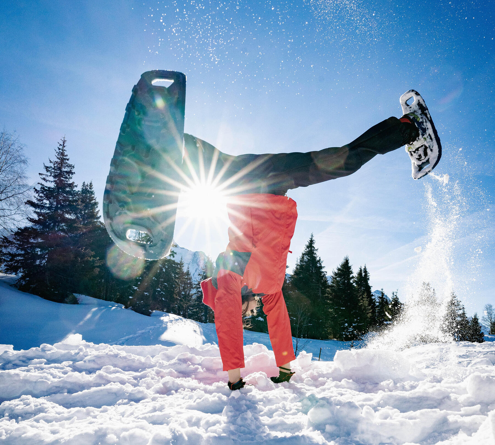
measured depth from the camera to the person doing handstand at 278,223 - 1574 mm
